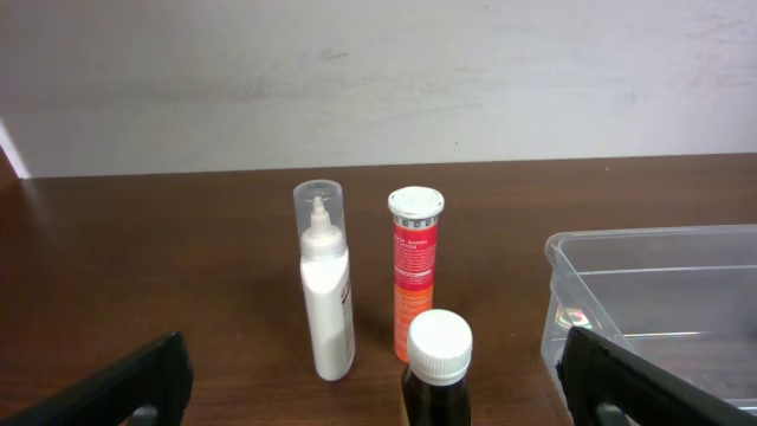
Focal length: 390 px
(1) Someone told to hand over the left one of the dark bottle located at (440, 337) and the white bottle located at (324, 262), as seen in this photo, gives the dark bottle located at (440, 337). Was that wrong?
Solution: yes
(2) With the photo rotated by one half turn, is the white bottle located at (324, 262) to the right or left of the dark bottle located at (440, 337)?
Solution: right
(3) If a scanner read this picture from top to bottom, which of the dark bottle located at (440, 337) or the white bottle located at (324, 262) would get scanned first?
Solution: the white bottle
